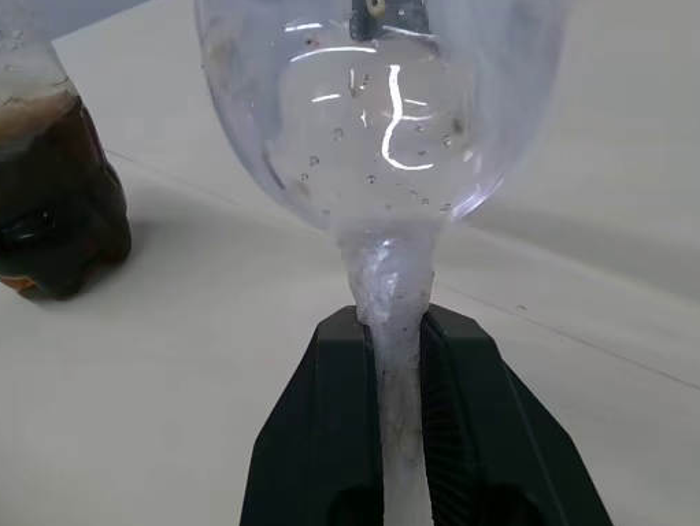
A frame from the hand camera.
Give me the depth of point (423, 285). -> About 3.5 inches
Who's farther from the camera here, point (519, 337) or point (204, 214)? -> Point (204, 214)
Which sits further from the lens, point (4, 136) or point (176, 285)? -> Point (176, 285)
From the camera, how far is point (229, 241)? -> About 9.4 inches
